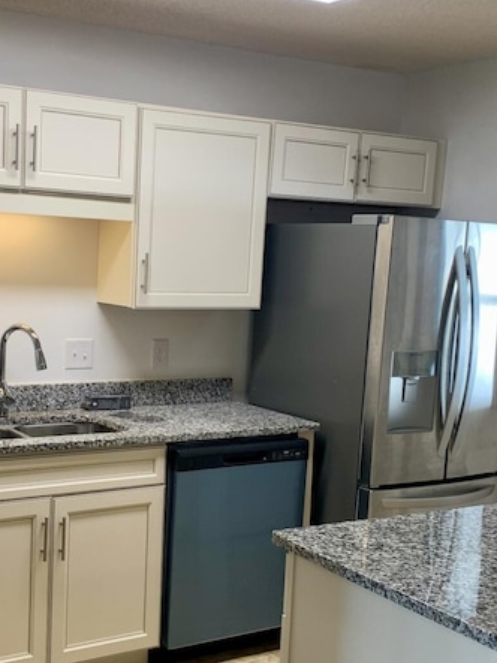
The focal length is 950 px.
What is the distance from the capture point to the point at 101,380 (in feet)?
12.6

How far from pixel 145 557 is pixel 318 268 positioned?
131 cm

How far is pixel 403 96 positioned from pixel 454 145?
1.40 feet

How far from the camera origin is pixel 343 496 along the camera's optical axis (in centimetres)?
367

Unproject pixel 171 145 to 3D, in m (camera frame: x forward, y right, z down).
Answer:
(3.59, -0.29, -0.69)

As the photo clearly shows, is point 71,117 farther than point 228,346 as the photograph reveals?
No

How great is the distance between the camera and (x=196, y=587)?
11.3ft

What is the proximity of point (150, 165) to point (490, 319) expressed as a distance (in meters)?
1.47

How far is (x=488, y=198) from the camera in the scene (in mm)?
4198

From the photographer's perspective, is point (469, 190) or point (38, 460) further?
point (469, 190)

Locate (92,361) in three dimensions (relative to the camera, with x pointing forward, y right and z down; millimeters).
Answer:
(3828, -638, 123)

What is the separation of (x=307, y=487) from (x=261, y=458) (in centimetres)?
26

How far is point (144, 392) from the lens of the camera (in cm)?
395

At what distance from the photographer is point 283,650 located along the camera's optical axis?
2.17 metres

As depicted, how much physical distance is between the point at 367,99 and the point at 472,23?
3.21 ft

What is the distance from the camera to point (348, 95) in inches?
174

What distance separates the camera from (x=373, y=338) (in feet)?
11.7

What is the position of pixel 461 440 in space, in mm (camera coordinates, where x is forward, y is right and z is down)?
(3823, 840, 437)

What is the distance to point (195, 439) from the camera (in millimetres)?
3391

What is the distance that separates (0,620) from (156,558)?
0.61 metres
